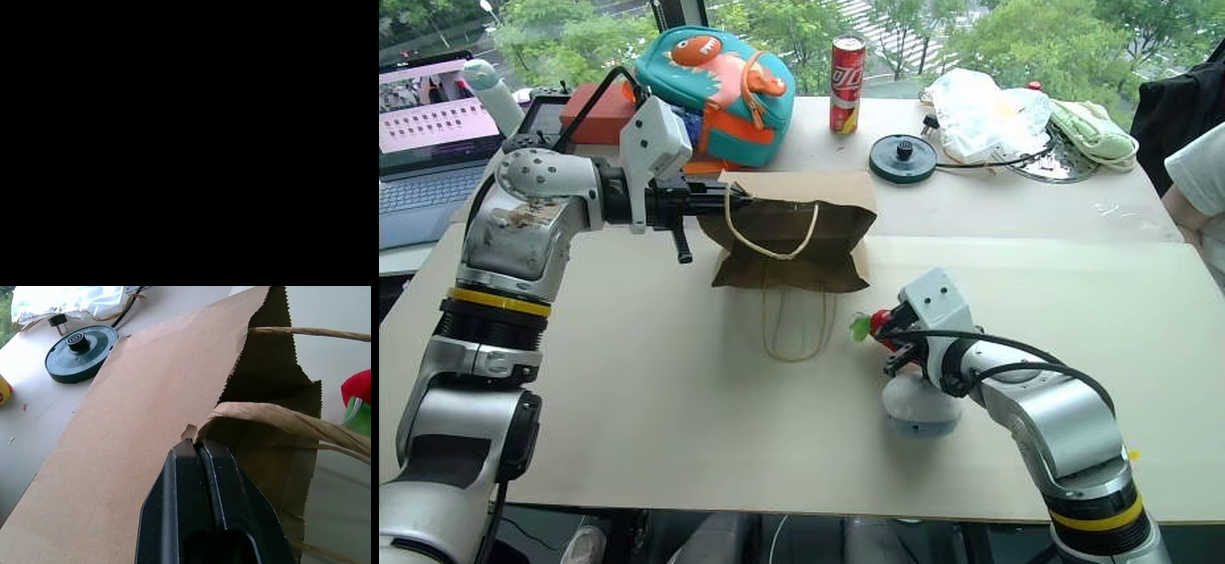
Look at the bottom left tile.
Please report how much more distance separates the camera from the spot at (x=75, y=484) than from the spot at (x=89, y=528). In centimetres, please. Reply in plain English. Around 2.5 cm, I think.
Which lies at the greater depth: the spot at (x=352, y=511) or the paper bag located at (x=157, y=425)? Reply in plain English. The spot at (x=352, y=511) is more distant.
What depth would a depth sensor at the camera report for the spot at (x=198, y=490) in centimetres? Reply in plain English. It's roughly 6.5 cm from the lens.
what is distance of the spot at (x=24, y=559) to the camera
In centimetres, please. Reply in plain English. It's roughly 13.2 cm from the lens.
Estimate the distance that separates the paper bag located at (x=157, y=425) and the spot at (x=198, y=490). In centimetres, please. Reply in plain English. Roughly 8.0 cm.
